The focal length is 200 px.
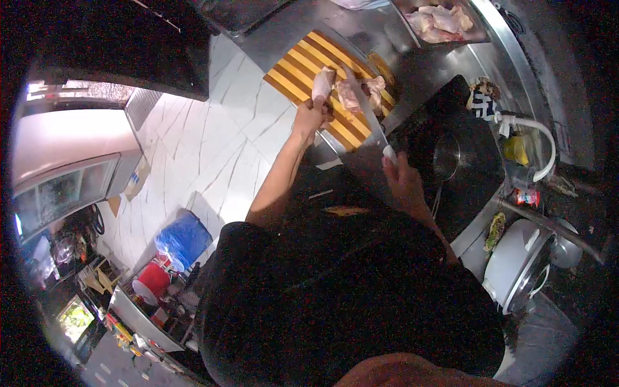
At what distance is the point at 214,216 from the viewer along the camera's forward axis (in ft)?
4.72

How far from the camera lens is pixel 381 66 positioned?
0.43 m

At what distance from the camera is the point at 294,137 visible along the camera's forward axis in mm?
347

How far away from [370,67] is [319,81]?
15.6 centimetres

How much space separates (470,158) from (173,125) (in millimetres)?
1781

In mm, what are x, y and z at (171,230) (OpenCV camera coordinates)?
(-1039, 298, 1124)

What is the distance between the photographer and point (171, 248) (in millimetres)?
1059

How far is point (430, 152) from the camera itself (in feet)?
1.52

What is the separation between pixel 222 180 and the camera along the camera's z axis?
1325mm

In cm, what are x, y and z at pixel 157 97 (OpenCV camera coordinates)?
(-132.0, -76.2, 112.2)

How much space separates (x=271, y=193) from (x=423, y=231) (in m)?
0.41

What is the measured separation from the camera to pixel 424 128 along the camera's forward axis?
0.46m

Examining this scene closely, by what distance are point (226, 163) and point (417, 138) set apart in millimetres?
1231

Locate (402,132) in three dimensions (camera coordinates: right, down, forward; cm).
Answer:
(22.2, -14.2, 45.8)

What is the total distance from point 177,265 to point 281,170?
4.429ft

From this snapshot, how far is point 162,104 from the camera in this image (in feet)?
3.72

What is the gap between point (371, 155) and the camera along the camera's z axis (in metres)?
0.47
